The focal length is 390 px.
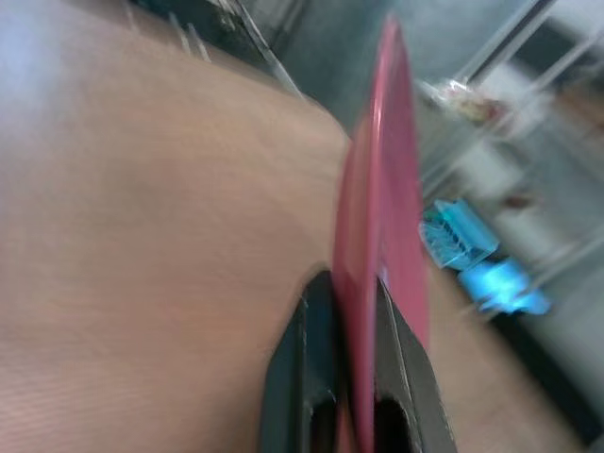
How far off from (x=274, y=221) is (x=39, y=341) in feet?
0.627

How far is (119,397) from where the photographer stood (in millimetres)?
157

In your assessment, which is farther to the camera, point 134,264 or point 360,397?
point 134,264

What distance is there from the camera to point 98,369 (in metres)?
0.160

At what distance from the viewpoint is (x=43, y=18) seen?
1.102 ft

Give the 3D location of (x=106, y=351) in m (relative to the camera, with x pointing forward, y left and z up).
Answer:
(0.167, 0.087, -0.055)

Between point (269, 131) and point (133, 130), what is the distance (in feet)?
0.596

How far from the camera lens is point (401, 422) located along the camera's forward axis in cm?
6.2

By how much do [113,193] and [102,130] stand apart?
2.66 inches

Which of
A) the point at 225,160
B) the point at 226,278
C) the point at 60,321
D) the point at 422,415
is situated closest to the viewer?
the point at 422,415

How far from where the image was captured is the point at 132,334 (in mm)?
179

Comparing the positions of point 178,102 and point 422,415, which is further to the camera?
point 178,102

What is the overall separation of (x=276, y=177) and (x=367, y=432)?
0.327m

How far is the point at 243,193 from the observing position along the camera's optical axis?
323 millimetres

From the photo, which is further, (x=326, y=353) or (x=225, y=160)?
(x=225, y=160)

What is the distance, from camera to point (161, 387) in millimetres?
169

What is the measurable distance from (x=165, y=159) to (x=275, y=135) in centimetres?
18.2

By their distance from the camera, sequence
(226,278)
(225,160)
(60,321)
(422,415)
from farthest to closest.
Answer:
(225,160)
(226,278)
(60,321)
(422,415)

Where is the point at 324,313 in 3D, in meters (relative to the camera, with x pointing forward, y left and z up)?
(0.079, -0.004, -0.018)

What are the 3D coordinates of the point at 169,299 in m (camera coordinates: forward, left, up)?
(0.205, 0.073, -0.040)

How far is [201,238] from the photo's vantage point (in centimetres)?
25.3

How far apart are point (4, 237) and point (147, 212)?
0.256 ft

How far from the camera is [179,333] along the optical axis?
0.193m
